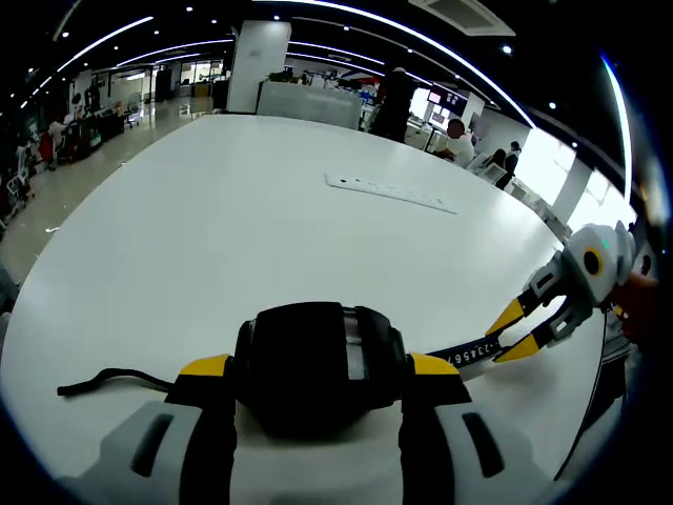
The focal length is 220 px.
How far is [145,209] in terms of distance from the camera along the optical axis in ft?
0.71

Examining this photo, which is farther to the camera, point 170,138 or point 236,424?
point 170,138

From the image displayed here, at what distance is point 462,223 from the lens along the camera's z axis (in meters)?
0.41

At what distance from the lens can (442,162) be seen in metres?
0.89

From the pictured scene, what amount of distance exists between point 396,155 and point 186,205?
2.215 ft

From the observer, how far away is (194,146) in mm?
390

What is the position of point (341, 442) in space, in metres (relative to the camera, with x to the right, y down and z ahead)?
(0.009, 0.121, 0.110)

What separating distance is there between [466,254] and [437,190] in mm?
268

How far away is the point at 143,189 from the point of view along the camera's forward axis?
0.799ft

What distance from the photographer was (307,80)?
4020mm

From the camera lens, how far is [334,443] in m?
0.11

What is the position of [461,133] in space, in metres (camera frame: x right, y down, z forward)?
(1.918, -1.799, 2.394)

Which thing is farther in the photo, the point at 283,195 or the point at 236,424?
the point at 283,195

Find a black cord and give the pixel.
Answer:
[90, 384]

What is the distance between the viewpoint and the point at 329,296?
198mm

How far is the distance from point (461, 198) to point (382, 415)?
613mm

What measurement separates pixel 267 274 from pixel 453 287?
221 millimetres

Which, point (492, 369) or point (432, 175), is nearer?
point (492, 369)
